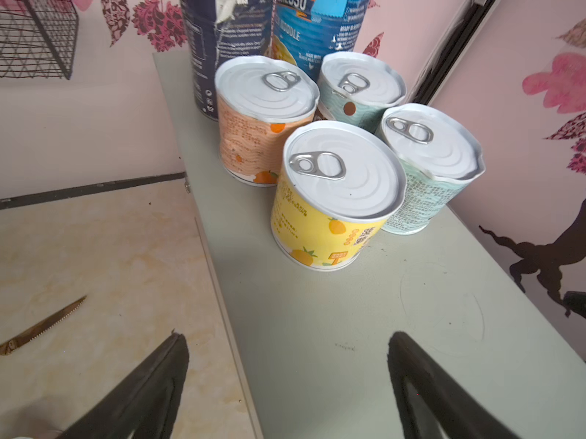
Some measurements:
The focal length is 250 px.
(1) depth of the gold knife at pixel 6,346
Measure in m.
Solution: 0.387 m
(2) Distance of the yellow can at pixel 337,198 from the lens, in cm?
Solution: 13.3 cm
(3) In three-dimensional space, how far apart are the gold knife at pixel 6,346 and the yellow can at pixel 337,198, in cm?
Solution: 58.1 cm
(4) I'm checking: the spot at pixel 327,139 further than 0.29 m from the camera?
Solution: no
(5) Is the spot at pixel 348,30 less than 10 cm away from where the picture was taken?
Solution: no
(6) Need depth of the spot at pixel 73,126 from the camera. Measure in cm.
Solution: 46.7 cm
